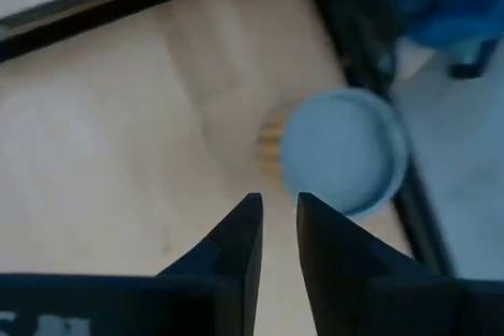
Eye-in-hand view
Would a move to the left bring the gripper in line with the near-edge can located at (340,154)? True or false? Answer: False.
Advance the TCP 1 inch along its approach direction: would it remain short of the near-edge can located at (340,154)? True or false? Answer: True.
